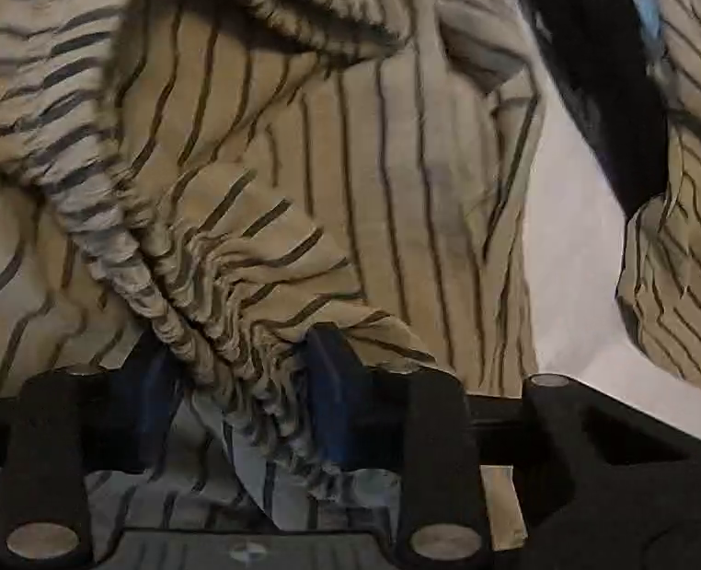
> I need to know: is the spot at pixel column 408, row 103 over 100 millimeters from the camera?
Yes.
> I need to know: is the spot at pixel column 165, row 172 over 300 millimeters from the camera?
No.
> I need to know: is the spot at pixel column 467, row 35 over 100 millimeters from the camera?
Yes.
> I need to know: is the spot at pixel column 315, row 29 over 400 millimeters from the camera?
No.
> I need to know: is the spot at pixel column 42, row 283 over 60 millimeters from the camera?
Yes.
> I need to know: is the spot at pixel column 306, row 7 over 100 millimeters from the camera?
Yes.
